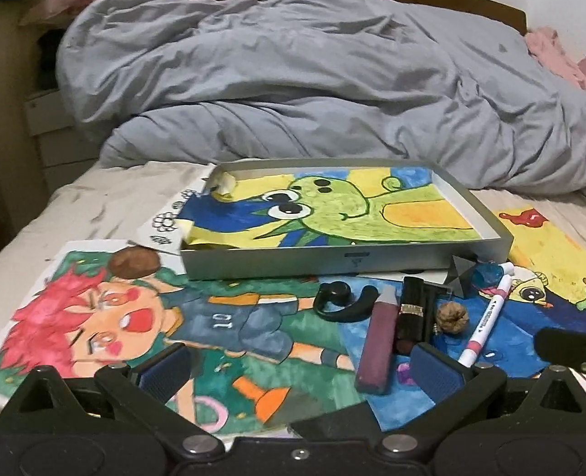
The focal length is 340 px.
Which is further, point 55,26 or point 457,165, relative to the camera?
point 55,26

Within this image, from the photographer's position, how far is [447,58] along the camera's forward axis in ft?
1.989

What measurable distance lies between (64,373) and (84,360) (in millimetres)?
22

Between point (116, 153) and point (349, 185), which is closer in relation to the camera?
point (349, 185)

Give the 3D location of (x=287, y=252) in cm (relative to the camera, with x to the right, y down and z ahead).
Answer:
(-0.5, 1.3, 31.9)

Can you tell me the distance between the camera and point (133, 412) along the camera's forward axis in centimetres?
6.6

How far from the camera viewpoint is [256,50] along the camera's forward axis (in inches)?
22.76

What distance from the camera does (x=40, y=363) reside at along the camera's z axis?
22.0 centimetres

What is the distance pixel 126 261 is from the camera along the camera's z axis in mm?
361

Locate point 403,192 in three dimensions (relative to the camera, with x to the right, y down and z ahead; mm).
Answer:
(168, -72, 503)

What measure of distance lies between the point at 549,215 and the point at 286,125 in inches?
18.67

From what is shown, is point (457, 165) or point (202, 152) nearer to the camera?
point (457, 165)

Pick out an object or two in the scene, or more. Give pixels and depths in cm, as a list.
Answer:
- bed [83, 195]: 53.9 cm
- red-haired boy [115, 318]: 28.1 cm
- crumpled grey duvet [343, 86]: 55.7 cm

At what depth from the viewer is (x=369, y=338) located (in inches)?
9.82

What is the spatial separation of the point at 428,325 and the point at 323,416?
11.8 centimetres

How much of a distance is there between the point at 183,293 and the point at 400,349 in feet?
0.676

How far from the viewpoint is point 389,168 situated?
21.48 inches

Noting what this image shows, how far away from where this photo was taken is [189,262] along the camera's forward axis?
324 mm
